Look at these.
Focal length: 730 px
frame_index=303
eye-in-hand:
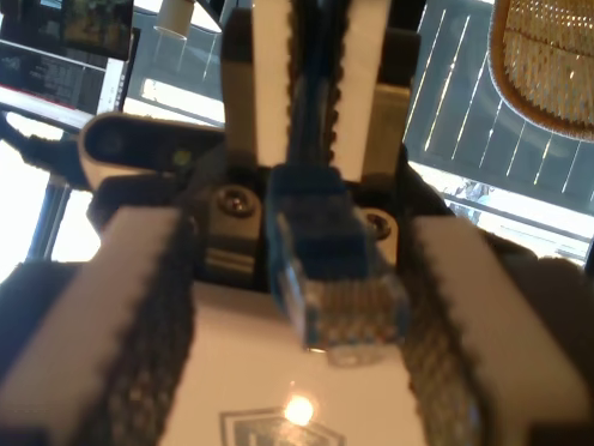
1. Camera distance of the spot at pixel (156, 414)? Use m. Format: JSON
{"value_m": 0.09}
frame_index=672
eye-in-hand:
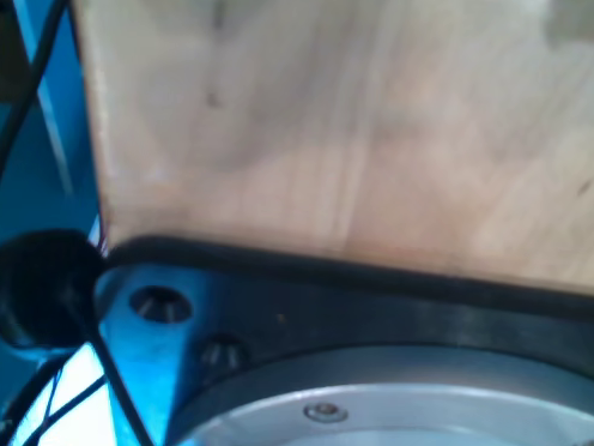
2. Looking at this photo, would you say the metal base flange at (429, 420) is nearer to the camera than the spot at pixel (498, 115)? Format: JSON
{"value": false}
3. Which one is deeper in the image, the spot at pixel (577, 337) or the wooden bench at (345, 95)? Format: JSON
{"value": "spot at pixel (577, 337)"}
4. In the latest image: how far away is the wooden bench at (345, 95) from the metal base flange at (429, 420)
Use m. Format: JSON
{"value_m": 0.07}
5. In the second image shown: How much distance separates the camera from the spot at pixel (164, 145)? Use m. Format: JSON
{"value_m": 0.10}
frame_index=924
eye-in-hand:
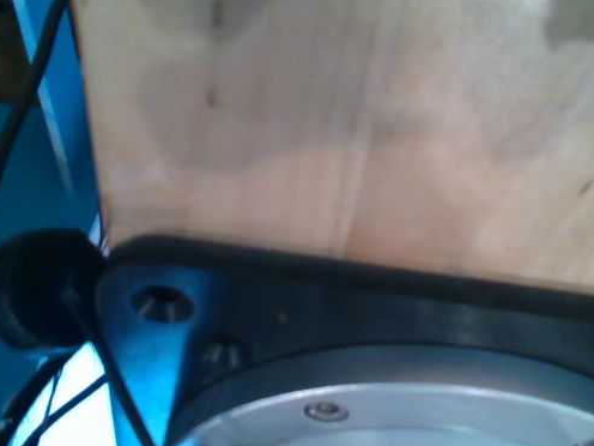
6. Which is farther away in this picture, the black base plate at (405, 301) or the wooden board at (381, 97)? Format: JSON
{"value": "black base plate"}
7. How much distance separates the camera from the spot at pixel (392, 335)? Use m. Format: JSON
{"value_m": 0.12}
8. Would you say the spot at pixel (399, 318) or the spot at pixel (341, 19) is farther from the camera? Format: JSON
{"value": "spot at pixel (399, 318)"}
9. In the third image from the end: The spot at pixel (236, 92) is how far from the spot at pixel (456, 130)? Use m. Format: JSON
{"value_m": 2.82}
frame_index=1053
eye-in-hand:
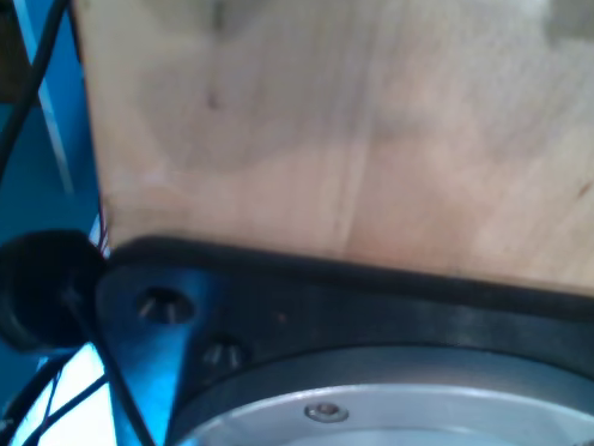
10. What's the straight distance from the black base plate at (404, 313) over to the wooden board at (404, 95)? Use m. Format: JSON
{"value_m": 0.04}
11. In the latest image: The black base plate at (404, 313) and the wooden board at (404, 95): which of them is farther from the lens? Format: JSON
{"value": "black base plate"}
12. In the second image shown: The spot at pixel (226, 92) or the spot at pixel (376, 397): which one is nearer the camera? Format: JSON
{"value": "spot at pixel (226, 92)"}
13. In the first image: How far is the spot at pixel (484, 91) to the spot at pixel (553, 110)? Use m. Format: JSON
{"value_m": 0.70}
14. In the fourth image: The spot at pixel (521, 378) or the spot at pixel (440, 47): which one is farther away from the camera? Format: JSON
{"value": "spot at pixel (521, 378)"}
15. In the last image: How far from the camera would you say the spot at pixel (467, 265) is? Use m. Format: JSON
{"value_m": 0.11}
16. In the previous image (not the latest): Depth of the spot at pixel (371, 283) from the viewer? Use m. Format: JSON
{"value_m": 0.11}
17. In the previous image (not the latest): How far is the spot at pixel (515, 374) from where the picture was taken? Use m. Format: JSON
{"value_m": 0.13}
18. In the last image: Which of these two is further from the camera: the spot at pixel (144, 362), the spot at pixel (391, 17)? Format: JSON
{"value": "spot at pixel (144, 362)"}
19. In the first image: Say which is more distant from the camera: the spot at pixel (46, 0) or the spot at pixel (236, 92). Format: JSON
{"value": "spot at pixel (46, 0)"}
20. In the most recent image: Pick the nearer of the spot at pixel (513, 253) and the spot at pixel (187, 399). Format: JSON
{"value": "spot at pixel (513, 253)"}
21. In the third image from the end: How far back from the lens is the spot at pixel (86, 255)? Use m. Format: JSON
{"value_m": 0.13}
